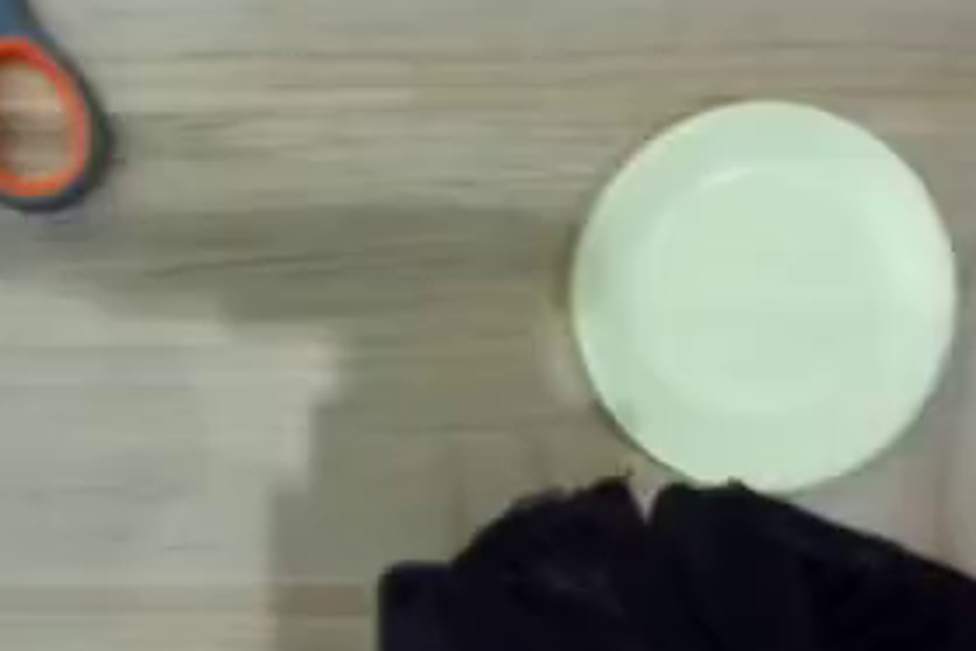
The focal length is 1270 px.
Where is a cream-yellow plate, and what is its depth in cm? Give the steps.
Location: (767, 295)
Edge pixels: (568, 297), (960, 297)
Size in the image = 960 - 568 = 392 px
Actual size: about 11.8 cm
Distance = focal length * actual size / size in the image = 1270 * 11.8 / 392 = 38.2 cm
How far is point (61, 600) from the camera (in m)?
0.373
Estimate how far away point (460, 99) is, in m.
0.378
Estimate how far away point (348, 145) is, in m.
0.376
